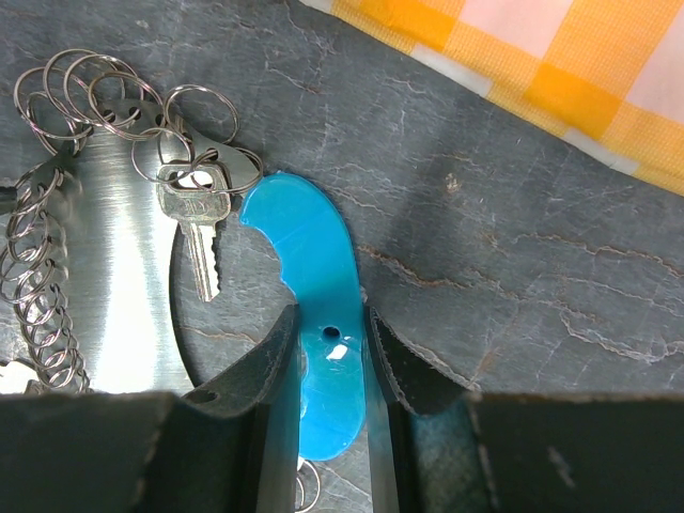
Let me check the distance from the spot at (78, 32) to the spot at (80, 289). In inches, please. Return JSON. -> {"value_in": 4}
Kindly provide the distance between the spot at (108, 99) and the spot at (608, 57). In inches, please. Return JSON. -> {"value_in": 6}
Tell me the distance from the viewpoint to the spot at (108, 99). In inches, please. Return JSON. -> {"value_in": 5}
